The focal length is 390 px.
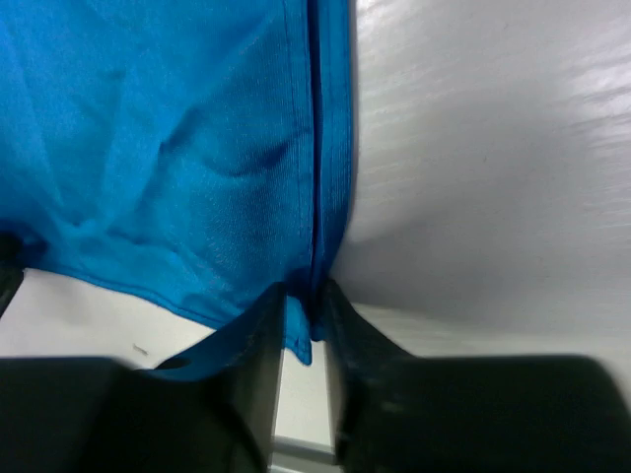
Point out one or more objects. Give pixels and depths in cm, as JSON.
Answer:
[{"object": "layered napkin", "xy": [176, 147], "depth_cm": 14.4}]

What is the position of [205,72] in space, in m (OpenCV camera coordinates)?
(-0.035, -0.052, 0.121)

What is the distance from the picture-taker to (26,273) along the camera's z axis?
0.26 metres

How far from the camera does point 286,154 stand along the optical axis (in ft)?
0.41

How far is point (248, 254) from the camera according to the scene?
0.515 feet

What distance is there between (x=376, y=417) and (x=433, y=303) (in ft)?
0.35

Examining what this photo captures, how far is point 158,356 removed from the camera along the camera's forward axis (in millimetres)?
245

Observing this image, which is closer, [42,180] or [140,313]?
[42,180]

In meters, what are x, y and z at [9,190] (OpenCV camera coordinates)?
(-0.166, -0.026, 0.208)

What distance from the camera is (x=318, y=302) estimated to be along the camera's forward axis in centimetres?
15.0

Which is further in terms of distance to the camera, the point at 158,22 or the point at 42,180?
the point at 42,180

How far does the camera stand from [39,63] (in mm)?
149

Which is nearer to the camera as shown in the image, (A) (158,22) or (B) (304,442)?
(A) (158,22)

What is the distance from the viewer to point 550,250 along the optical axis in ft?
0.35

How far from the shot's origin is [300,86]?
11.1 cm

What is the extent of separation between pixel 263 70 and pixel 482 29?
0.06 m

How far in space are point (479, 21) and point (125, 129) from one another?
0.13 meters
